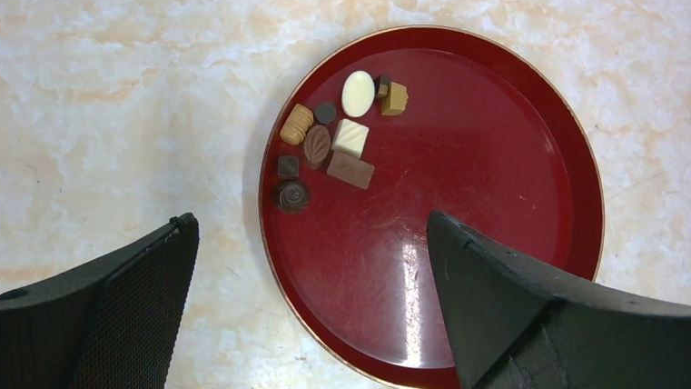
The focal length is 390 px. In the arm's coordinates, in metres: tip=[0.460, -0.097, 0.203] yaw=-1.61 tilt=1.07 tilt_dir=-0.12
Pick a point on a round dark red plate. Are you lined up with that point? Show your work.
Round dark red plate: pixel (466, 180)
Where the gripper would land, going straight down: (279, 236)
Gap right in the picture ~ 0.167 m
Gap up in the picture ~ 0.052 m
Picture right, in the arm's axes = (cos(yaw), sin(yaw)) = (cos(-1.61), sin(-1.61)) = (-0.039, -0.999)
Picture up, in the arm's axes = (-sin(yaw), cos(yaw)) = (0.999, -0.039)
Move = gap right * picture right + gap up * picture up = 0.167 * (-0.039, -0.999) + 0.052 * (0.999, -0.039) = (0.045, -0.169) m
New position = tip + move = (0.460, -0.097) + (0.045, -0.169) = (0.505, -0.266) m
Length of the move = sqrt(0.045**2 + (-0.169)**2) = 0.175 m
Lined up (within 0.02 m)? 0.175 >= 0.02, so no
